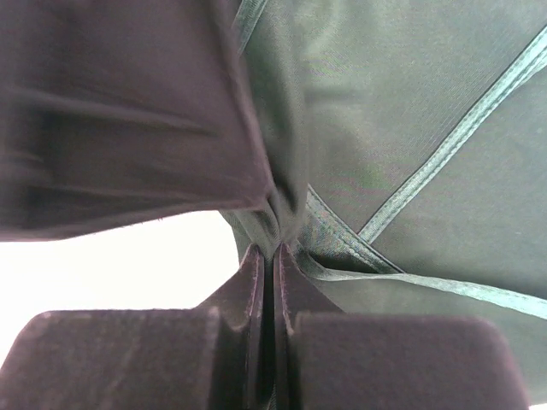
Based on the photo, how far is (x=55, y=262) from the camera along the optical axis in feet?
0.565

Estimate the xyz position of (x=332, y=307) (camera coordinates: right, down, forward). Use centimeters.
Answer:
(1.4, 2.3, 7.9)

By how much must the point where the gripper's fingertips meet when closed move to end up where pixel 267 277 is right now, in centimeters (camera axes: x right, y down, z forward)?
(-0.1, 0.2, -4.4)

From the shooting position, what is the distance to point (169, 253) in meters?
0.166

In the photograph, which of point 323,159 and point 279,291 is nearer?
point 279,291

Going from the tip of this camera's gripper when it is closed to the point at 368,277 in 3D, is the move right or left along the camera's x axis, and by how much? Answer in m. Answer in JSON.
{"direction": "right", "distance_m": 0.044}

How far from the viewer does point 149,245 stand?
16.6 cm

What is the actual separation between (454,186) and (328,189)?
0.183 ft

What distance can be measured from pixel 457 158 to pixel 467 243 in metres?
0.039

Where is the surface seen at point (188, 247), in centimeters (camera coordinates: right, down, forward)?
(-4.2, 1.9, 16.4)

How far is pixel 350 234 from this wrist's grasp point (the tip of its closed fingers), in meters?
0.038

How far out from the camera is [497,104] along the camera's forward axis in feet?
0.469

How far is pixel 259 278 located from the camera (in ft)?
0.336

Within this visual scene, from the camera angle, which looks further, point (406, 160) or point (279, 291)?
point (406, 160)

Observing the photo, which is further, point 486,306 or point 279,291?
point 486,306

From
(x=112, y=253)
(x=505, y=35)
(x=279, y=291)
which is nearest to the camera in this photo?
(x=279, y=291)

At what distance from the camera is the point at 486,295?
0.150 m

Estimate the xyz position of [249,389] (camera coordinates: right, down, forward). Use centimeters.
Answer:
(-0.5, 3.4, 6.3)

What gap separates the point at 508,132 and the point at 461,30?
0.048 m

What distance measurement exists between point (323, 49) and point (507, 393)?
14.2 cm

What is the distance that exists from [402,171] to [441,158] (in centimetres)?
1.7

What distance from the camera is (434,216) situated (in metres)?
0.151

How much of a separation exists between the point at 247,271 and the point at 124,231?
0.290ft

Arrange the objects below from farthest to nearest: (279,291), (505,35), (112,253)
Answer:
(112,253) > (505,35) > (279,291)

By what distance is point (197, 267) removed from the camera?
0.541ft

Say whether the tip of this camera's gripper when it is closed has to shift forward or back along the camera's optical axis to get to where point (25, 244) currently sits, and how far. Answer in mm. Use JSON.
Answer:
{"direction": "forward", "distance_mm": 23}

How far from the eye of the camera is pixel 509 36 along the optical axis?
140mm
